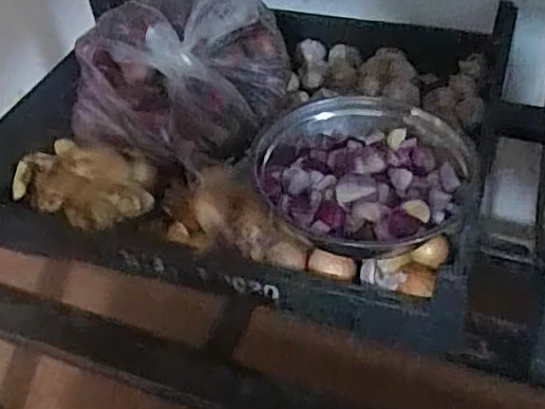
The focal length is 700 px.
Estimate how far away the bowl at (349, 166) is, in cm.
73.5
